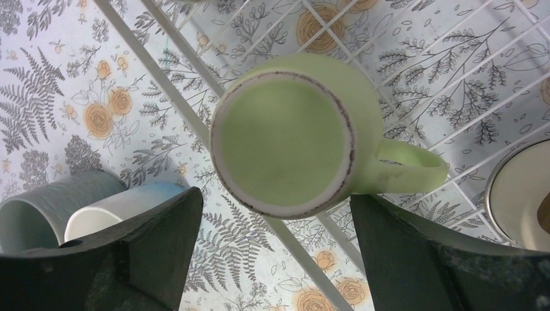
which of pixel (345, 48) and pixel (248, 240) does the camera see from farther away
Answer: Pixel (248, 240).
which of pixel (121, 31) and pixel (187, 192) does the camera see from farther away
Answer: Pixel (121, 31).
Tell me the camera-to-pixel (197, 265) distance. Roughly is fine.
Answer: ~32 cm.
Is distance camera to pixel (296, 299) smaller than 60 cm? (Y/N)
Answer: Y.
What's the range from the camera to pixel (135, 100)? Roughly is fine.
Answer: ~30 cm.
